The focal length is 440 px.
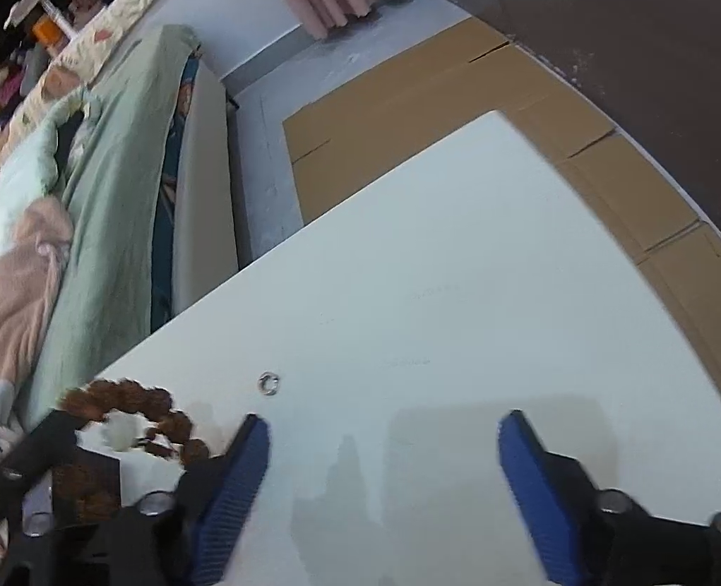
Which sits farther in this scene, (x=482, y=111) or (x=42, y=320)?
(x=482, y=111)

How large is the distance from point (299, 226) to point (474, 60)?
63.1 cm

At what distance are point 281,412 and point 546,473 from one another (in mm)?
170

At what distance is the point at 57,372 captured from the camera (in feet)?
1.34

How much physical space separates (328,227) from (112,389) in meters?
0.16

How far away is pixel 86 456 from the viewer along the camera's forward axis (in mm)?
253

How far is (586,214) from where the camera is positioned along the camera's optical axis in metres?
0.19

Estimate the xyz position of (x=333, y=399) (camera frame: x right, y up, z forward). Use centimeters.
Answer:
(-1.4, -5.4, 21.6)

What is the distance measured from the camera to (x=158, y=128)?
0.83m

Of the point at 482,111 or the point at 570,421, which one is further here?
the point at 482,111

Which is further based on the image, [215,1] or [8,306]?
[215,1]

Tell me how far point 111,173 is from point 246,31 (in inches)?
43.74

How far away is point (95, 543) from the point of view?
6.5 centimetres

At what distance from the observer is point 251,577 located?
0.622 feet

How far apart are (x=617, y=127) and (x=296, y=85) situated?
3.500ft

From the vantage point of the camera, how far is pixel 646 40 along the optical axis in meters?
0.46

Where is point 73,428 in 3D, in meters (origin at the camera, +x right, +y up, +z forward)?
(-0.126, -0.058, 0.153)

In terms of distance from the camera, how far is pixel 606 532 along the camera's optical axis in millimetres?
62

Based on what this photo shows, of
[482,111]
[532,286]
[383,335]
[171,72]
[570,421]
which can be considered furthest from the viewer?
[171,72]

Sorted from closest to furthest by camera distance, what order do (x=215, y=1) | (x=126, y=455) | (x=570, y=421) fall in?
1. (x=570, y=421)
2. (x=126, y=455)
3. (x=215, y=1)

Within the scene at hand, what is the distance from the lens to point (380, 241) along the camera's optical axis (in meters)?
0.25

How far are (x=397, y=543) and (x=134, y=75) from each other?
3.918 feet

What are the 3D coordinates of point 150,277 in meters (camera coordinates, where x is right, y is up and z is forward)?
(-0.311, 0.024, 0.588)
